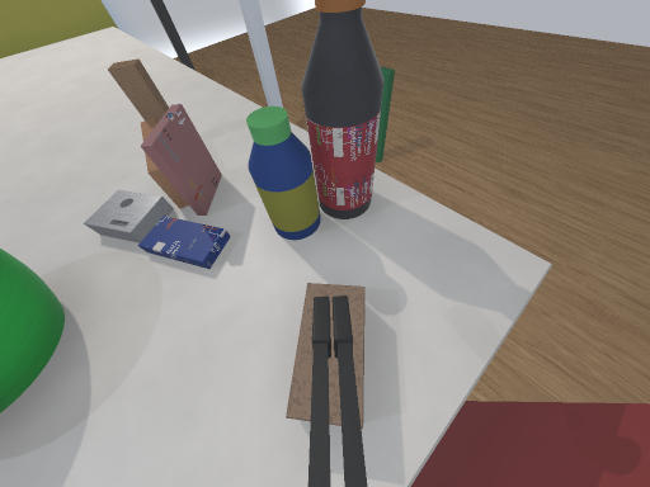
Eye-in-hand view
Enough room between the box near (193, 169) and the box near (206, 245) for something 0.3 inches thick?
Yes.
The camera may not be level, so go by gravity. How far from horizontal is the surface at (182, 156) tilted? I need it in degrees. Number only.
90
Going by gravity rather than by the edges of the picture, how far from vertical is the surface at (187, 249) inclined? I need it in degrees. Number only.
90
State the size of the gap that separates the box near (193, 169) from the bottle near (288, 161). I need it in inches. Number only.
3.4
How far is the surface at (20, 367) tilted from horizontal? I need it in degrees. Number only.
68
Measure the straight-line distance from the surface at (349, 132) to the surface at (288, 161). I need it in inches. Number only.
2.0
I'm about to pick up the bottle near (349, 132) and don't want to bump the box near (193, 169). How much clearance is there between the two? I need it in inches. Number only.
5.3
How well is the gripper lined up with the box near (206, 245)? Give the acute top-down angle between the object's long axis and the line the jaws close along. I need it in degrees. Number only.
18
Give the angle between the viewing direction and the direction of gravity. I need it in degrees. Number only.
34
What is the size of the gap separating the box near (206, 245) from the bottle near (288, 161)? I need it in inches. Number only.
1.9
